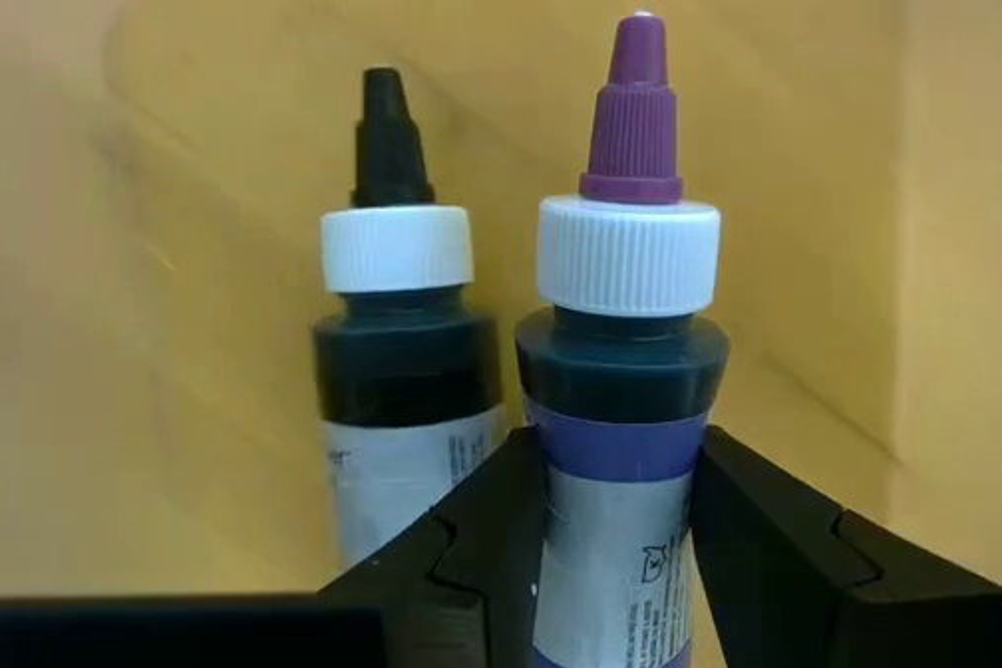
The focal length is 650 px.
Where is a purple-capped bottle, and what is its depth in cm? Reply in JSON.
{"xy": [623, 378], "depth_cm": 8.8}
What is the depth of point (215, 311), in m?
0.15
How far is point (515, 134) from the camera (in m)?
0.14
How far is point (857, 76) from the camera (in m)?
0.14
